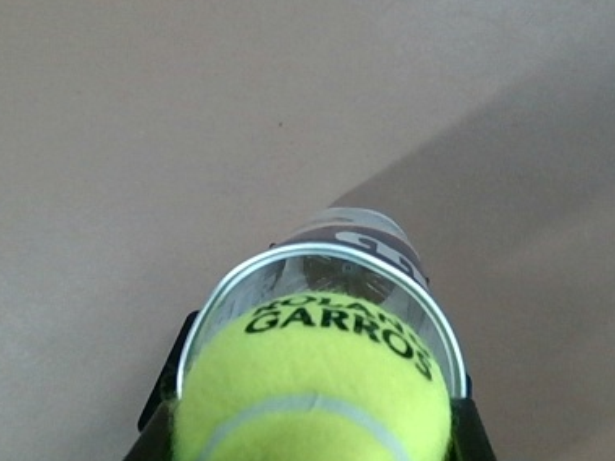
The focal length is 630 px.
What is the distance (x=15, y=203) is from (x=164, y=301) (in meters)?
0.105

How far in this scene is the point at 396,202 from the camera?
0.366m

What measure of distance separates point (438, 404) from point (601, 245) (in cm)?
27.2

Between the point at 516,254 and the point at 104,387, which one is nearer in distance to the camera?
the point at 516,254

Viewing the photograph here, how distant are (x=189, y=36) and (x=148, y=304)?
16.0cm

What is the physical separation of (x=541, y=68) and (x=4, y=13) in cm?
31.2

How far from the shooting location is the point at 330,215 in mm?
337

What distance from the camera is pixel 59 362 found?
1.301 ft

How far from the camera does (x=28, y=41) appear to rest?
14.59 inches

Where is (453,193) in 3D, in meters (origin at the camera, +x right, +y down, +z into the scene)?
(0.086, -0.022, 0.363)

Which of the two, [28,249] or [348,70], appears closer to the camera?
[348,70]

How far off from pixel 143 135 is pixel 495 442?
280 mm

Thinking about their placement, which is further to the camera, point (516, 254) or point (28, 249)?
point (28, 249)

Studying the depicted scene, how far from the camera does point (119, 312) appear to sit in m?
0.389

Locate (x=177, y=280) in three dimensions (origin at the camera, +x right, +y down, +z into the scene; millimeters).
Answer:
(-76, 29, 383)

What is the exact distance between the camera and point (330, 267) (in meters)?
0.183

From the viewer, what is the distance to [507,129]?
355 mm

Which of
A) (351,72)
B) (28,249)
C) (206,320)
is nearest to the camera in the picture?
(206,320)

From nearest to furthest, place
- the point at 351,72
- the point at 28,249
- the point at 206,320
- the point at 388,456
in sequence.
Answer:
the point at 388,456, the point at 206,320, the point at 351,72, the point at 28,249

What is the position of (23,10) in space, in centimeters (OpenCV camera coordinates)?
(-16.3, -12.7, 36.8)

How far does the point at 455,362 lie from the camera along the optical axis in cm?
17.3

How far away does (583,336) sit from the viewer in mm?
368

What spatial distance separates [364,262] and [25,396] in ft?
0.995
